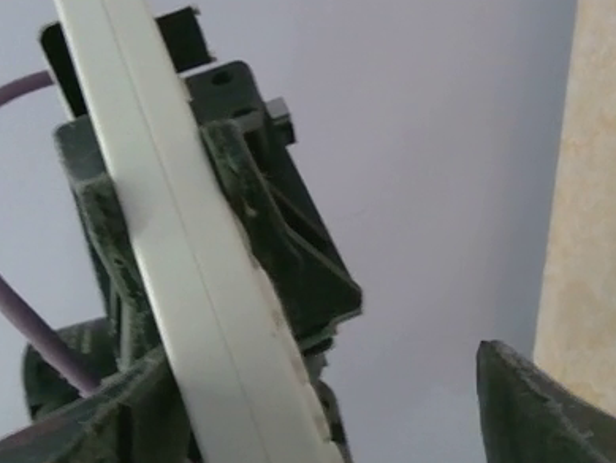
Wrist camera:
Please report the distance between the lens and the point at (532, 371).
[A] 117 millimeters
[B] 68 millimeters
[A]
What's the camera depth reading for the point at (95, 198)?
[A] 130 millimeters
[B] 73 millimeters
[A]
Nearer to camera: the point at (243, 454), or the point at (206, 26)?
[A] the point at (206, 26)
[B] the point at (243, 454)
[B]
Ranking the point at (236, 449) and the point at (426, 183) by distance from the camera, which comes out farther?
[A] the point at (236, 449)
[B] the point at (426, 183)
[B]
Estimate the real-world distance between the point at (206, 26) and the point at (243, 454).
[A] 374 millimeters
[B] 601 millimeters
[B]
